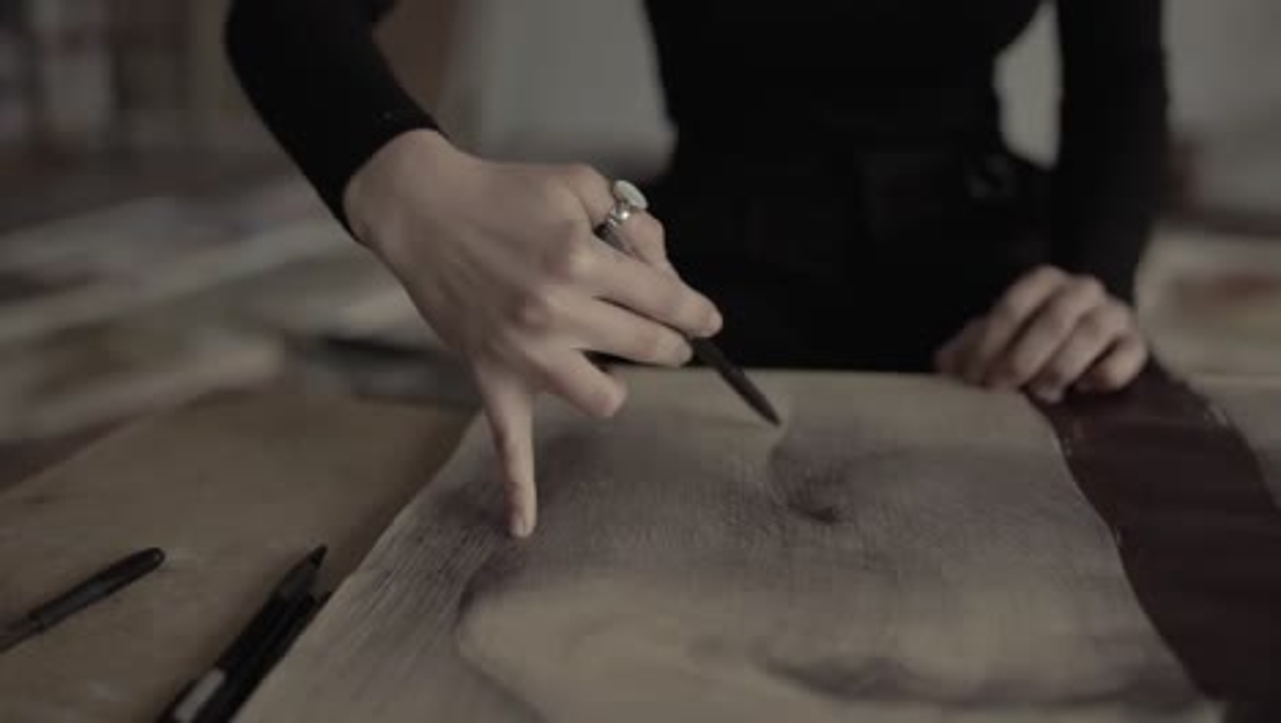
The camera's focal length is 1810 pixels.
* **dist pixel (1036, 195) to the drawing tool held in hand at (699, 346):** 387 mm
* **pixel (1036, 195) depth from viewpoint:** 1093 mm
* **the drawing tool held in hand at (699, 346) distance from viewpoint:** 783 mm
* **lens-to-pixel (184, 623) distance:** 671 mm
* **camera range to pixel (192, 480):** 793 mm
